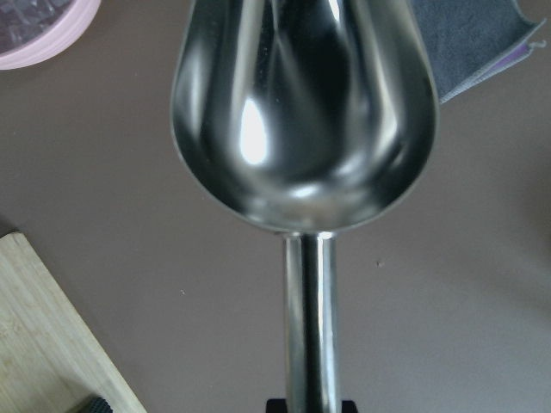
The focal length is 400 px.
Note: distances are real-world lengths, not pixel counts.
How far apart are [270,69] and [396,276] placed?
0.315 m

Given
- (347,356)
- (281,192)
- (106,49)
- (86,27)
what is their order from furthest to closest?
(347,356)
(106,49)
(86,27)
(281,192)

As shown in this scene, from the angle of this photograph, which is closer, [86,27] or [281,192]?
[281,192]

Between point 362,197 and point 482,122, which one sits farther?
point 482,122

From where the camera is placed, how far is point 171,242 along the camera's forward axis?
37.9 cm

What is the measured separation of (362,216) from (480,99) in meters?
0.341

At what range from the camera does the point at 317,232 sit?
110mm

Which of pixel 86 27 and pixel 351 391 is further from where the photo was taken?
pixel 351 391

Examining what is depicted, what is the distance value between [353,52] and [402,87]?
21 millimetres

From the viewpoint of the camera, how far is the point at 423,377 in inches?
15.99

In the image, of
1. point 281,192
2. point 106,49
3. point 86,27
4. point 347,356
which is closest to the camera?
point 281,192

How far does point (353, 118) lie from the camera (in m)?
0.136

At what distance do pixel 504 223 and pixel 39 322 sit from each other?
458 mm

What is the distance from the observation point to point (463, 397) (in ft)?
1.348

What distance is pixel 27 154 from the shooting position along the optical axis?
0.365 meters

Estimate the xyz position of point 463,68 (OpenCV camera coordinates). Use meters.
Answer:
(0.184, -0.135, 0.391)

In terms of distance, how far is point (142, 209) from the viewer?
0.376 m

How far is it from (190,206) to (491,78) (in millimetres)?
324

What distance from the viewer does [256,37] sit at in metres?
0.134

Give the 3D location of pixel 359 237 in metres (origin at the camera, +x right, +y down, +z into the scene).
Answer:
(0.082, 0.032, 0.395)

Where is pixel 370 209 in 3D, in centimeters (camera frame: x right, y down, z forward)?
(3.1, 0.1, 13.2)

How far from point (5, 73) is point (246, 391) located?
14.75 inches

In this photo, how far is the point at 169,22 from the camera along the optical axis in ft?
1.219
